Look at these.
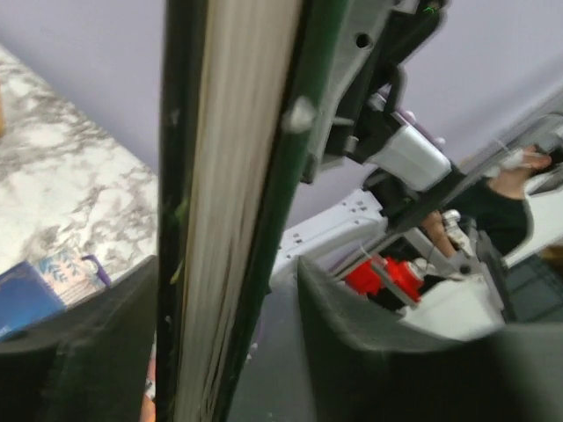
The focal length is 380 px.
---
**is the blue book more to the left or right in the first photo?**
left

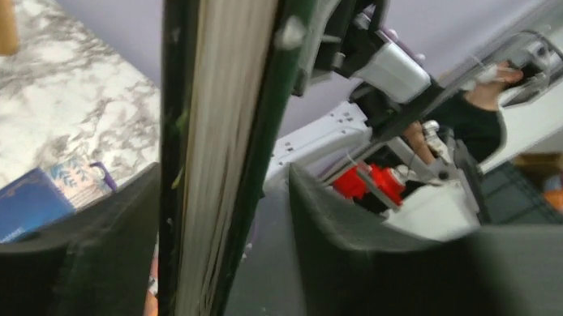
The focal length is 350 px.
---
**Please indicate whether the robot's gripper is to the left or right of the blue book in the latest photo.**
right

